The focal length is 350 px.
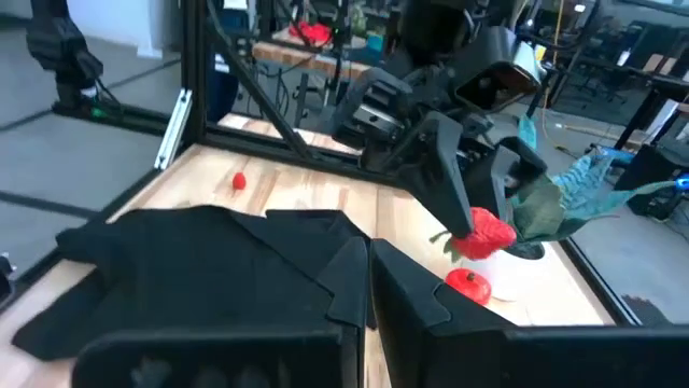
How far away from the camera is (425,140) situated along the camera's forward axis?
0.240 metres

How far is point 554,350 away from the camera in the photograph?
0.035 meters

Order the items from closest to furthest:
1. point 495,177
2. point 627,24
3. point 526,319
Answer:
point 495,177 → point 526,319 → point 627,24

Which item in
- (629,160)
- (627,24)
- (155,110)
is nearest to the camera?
(155,110)

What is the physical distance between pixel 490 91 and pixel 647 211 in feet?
11.270

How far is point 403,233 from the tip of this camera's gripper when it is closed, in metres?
0.479

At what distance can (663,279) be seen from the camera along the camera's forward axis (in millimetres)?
2101

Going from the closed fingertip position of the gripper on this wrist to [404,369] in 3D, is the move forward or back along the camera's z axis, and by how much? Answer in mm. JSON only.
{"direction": "back", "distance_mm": 35}

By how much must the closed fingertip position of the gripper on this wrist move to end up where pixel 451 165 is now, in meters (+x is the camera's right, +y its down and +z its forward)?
(0.060, -0.036, 0.117)

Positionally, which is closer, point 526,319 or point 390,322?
point 390,322

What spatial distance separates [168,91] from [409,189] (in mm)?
3371

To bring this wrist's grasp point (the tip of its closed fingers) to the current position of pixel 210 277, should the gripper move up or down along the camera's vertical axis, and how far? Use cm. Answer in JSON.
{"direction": "down", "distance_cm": 7.7}

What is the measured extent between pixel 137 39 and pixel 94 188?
249.2 cm

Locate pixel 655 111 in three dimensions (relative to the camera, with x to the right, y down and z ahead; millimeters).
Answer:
(3110, -801, 3445)

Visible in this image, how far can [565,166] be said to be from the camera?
3.326 meters

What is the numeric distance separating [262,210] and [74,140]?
2290mm

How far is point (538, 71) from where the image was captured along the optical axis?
0.249 meters

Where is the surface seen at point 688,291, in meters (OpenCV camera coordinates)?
(2.032, 0.581, 2.041)

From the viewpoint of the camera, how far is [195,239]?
0.431m

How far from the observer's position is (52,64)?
0.629m

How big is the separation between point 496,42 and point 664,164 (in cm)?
343.2

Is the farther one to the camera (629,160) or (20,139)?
(629,160)

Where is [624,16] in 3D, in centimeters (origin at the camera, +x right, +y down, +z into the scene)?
(311.9, -193.2, 382.4)

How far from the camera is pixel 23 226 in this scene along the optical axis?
5.004 ft

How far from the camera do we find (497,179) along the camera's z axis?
252 millimetres

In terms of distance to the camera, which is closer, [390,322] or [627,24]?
[390,322]

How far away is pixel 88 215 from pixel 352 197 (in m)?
1.606
